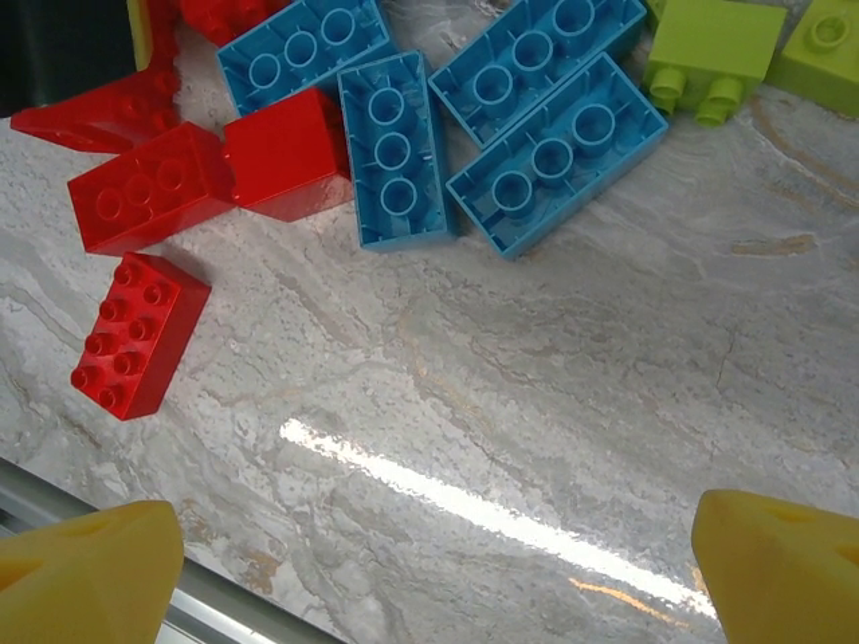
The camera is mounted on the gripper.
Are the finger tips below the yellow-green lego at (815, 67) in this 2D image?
Yes
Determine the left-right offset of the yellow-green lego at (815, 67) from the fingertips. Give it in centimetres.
Right 11.1 centimetres
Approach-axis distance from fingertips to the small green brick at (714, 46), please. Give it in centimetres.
9.5 centimetres
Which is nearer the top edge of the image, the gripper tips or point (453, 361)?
Point (453, 361)
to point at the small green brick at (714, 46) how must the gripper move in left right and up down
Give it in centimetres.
Right 7.9 centimetres, then up 8.0 centimetres
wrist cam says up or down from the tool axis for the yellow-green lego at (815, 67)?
Up
